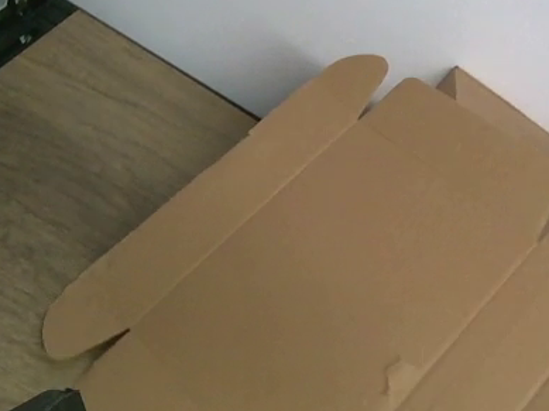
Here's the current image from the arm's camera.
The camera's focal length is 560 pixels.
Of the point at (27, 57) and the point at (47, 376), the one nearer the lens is the point at (47, 376).
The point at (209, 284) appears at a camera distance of 0.408 metres.
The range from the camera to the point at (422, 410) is 0.343 metres.
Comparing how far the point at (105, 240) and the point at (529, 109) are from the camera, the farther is the point at (529, 109).
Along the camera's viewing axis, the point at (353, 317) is 0.377 metres out.
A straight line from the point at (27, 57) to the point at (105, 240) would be 0.210 metres long.
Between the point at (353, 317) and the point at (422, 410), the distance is 0.076 metres.
